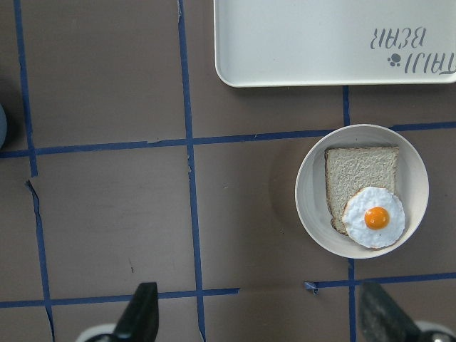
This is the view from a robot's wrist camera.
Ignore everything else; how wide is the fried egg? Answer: 92 mm.
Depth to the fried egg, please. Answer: 482 mm.
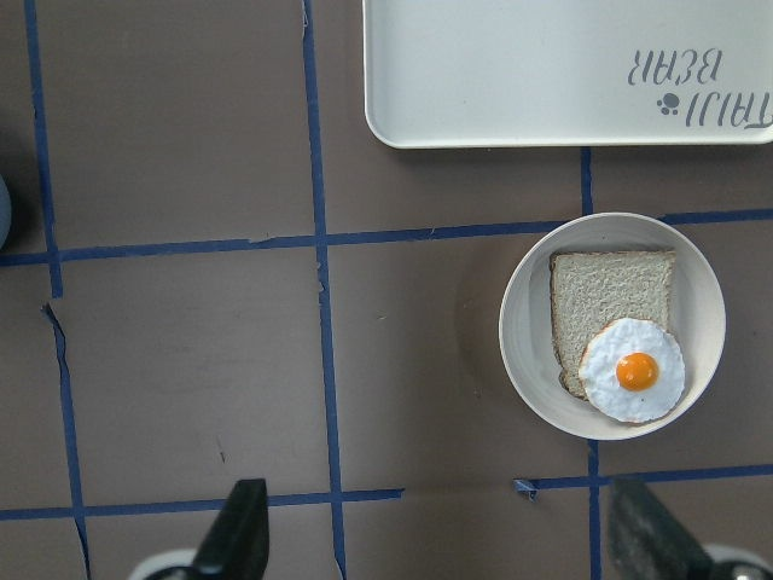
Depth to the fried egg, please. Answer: 482 mm.
